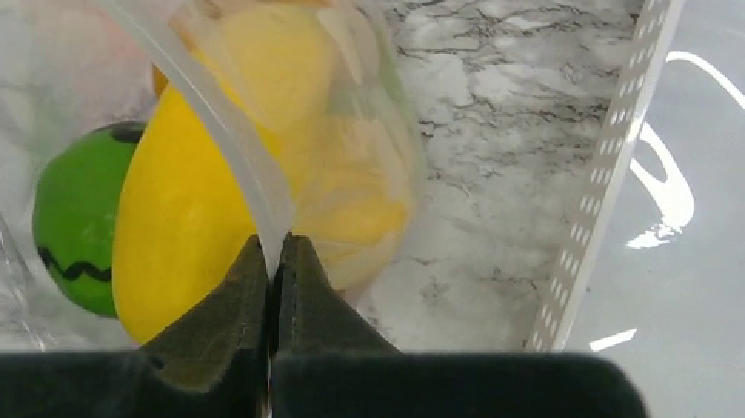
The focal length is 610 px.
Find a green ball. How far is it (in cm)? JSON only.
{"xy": [77, 197], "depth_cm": 21.5}
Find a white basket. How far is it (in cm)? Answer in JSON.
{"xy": [676, 268], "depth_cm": 31.4}
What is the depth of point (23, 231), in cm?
39.6
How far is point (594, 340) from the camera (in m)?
0.32
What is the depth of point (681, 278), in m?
0.31
